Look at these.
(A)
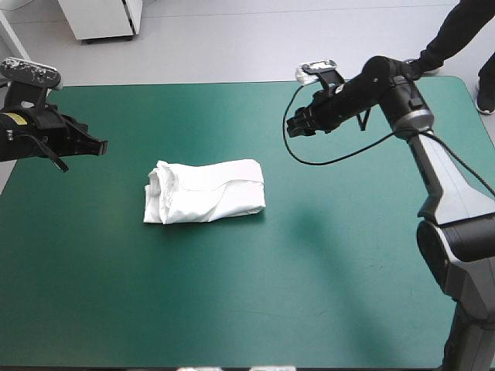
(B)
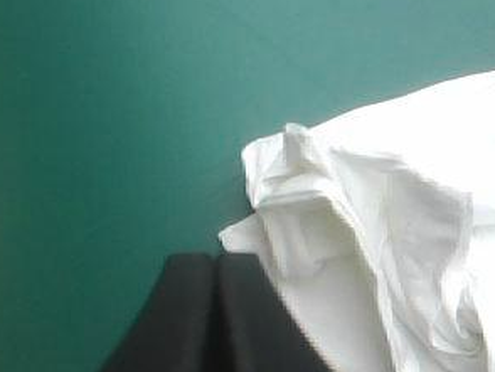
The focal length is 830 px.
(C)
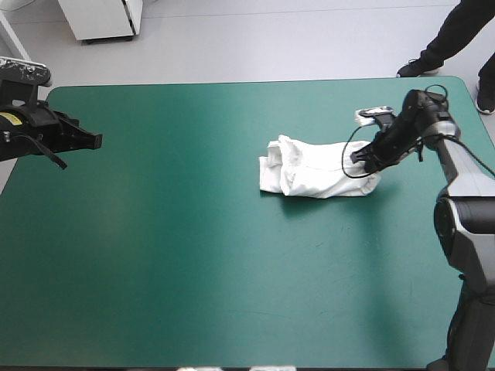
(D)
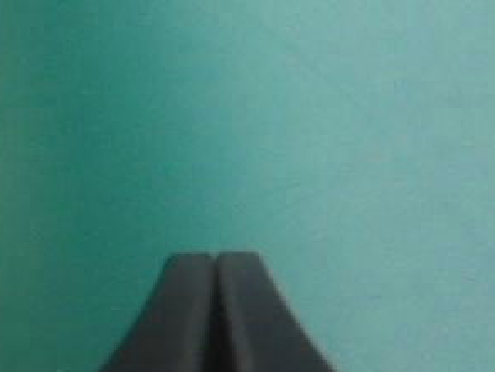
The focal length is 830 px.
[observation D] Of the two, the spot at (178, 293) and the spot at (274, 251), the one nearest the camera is the spot at (178, 293).
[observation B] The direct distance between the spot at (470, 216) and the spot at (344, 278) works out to 7.0cm.
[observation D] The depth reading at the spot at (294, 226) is 45.2cm.
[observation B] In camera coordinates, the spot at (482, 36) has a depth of 46.6cm.
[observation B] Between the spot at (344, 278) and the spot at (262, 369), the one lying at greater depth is the spot at (344, 278).
